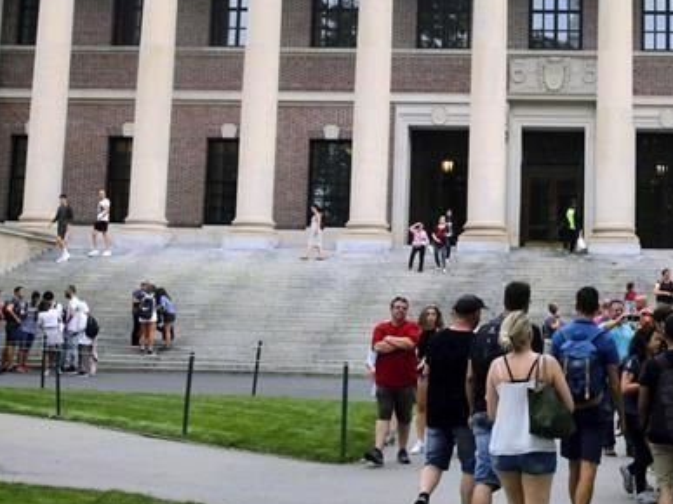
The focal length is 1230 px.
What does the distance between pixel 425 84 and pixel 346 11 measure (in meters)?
3.62

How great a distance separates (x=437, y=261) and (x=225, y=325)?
6.41 m

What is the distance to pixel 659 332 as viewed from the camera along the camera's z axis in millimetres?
9909

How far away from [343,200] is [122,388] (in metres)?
18.6

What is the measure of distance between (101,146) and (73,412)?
79.4 ft

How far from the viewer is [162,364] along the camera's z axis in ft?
81.1

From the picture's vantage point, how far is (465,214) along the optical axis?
126 ft

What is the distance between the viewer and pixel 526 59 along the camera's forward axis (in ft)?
124

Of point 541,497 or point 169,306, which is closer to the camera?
point 541,497

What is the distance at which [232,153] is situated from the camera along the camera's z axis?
39.5 m

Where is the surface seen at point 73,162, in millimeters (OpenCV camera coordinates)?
(-8118, -2836, 40198)

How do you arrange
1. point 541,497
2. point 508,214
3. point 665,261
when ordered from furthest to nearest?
1. point 508,214
2. point 665,261
3. point 541,497

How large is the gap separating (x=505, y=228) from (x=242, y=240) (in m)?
7.27

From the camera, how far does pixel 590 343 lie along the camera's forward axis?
29.9 feet

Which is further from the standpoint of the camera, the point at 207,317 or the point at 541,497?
the point at 207,317

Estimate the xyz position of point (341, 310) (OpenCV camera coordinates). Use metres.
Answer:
(0.15, 1.30, 27.98)

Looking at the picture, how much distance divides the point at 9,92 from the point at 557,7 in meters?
17.6

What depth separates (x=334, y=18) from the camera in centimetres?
3973

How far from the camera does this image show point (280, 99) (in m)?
39.1

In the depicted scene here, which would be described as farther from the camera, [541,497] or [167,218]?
[167,218]

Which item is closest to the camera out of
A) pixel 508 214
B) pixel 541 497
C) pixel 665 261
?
pixel 541 497

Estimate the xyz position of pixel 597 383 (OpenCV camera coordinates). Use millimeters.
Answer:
(1925, 976, 8999)

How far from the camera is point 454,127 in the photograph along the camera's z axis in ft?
126
